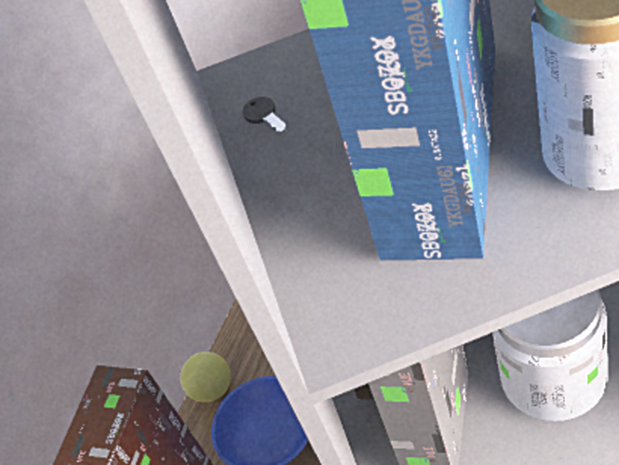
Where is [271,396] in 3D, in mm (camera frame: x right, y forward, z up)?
(-33, 842, -139)

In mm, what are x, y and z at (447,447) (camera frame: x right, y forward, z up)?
(100, 708, -156)

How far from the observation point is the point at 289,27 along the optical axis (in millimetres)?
1670

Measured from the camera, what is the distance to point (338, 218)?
1.866ft

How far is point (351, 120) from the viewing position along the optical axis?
0.46 m

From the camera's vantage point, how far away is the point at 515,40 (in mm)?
629

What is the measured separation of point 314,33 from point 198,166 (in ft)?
0.29

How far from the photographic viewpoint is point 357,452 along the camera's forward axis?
2.576ft

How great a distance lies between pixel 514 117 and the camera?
23.08 inches

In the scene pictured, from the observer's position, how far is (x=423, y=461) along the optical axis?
723mm

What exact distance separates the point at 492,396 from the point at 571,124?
0.34 metres

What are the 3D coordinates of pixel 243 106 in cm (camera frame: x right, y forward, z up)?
(-4.3, 65.0, 8.3)

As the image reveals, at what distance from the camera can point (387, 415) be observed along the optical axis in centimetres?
67.7

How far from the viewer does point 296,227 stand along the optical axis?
572 millimetres
